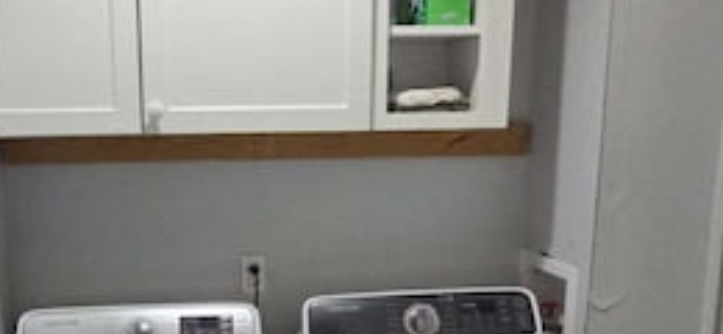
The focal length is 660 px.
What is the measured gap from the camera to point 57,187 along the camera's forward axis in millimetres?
1616

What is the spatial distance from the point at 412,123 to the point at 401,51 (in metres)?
0.33

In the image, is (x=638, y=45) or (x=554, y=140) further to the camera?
(x=554, y=140)

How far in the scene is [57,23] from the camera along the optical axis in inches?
51.6

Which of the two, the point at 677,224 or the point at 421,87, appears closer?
the point at 677,224

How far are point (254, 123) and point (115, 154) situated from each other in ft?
1.37

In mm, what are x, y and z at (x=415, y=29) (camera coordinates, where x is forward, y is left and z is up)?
(1536, -101, 298)

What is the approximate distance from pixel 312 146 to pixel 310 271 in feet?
1.16

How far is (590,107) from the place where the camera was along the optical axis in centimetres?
166

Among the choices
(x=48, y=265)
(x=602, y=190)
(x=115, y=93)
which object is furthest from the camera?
(x=48, y=265)

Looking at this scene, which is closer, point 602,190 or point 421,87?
point 602,190

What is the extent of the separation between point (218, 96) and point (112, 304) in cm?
68

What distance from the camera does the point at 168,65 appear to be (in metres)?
1.37

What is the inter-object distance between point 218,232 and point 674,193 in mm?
1417

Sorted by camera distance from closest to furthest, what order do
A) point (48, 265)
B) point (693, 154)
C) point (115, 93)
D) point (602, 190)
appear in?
point (693, 154), point (602, 190), point (115, 93), point (48, 265)

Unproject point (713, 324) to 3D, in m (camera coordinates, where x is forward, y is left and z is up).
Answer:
(0.42, -0.20, -0.10)

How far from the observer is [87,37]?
4.35 ft

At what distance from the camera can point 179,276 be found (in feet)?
5.61

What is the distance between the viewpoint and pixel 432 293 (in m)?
1.73

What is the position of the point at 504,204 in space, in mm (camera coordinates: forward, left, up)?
(1921, -374, -113)

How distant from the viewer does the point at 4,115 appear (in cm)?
130

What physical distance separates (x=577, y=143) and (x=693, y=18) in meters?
1.31

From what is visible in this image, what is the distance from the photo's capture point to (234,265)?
1.75 metres
